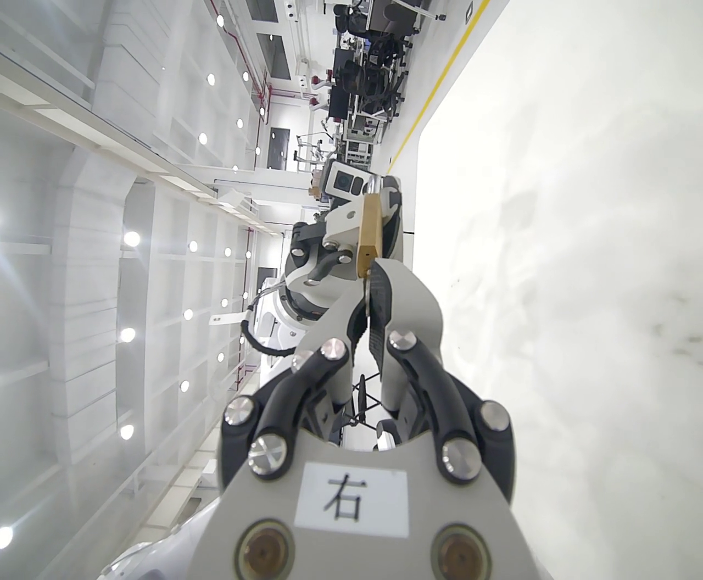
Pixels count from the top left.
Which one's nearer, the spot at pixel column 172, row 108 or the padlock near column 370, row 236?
the padlock near column 370, row 236
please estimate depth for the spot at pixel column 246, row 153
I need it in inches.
223.7 in
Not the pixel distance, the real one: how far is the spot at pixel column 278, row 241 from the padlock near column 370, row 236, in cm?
643.0 cm
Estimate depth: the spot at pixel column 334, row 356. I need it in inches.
3.3 in
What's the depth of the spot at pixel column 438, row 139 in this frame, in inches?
19.6 in
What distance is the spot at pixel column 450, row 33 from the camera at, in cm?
220.1 cm
